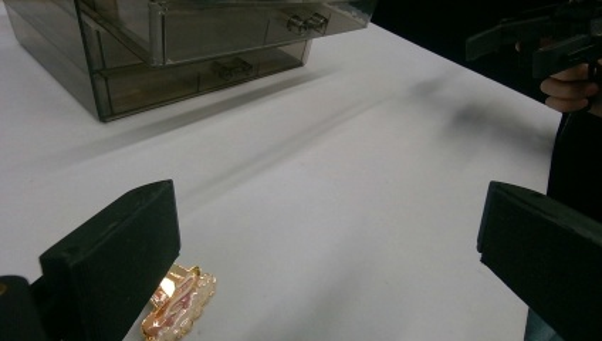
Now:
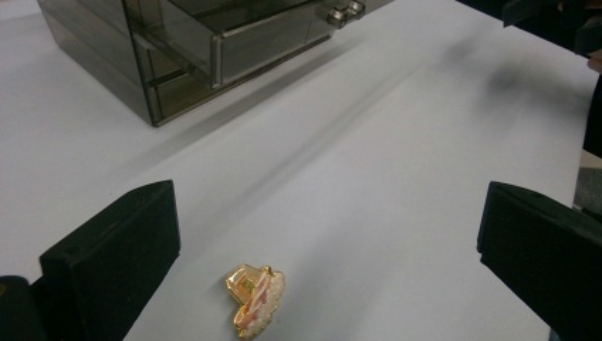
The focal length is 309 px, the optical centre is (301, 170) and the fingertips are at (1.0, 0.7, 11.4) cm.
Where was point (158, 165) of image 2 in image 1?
[96, 158]
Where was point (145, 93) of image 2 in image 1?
[92, 82]
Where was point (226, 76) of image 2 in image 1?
[169, 56]
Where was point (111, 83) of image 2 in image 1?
[64, 77]
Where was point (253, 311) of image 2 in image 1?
[168, 316]
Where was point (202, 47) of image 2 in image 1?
[143, 21]
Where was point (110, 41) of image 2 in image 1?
[61, 27]
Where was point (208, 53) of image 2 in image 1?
[147, 25]
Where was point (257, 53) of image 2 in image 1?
[207, 40]
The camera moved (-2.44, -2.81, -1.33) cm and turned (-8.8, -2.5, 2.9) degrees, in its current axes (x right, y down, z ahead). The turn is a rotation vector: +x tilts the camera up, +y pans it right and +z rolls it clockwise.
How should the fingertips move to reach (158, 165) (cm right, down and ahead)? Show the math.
Same point in image 1: (96, 158)
Lens distortion: small
Corrected for the turn = (96, 158) rotated by (8.8, 2.5, -2.9) degrees = (110, 121)
Parallax in x = 110 - 158 = -48 px
Pixels from centre = 110 - 301 = -191 px
Depth = (focal length × move right - pixels from centre × move ahead) / parallax = (309 × (-2.44) - (-191) × (-1.33)) / (-48) = (-753.96 - 254.03) / (-48) = -1007.99 / (-48) = 21.0 cm
Right of the camera = (x - centre x) × depth / focal length = (158 - 301) × 21.0 / 309 = -9.7 cm
Down from the camera = (y - centre y) × depth / focal length = (165 - 170) × 21.0 / 309 = -0.3 cm
From the fingertips = (right, down, depth) - fingertips = (-9.7, -0.3, 21.0) - (1.0, 0.7, 11.4) = (-10.7, -1.0, 9.6) cm
Would the fingertips close on that exact spot? no
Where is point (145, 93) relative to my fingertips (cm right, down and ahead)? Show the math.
Same point in image 1: (92, 82)
Lens distortion: small
Corrected for the turn = (92, 82) rotated by (8.8, 2.5, -2.9) degrees = (95, 42)
Parallax in y = 42 - 93 = -51 px
Pixels from centre = 42 - 170 = -128 px
Depth = (focal length × move down - pixels from centre × move ahead) / parallax = (309 × (-2.81) - (-128) × (-1.33)) / (-51) = (-868.29 - 170.24) / (-51) = -1038.53 / (-51) = 20.4 cm
Right of the camera ≈ -10.4 cm
Down from the camera ≈ -5.2 cm
From the fingertips = (right, down, depth) - fingertips = (-10.4, -5.2, 20.4) - (1.0, 0.7, 11.4) = (-11.4, -5.9, 9.0) cm
Would the fingertips close on that exact spot? no
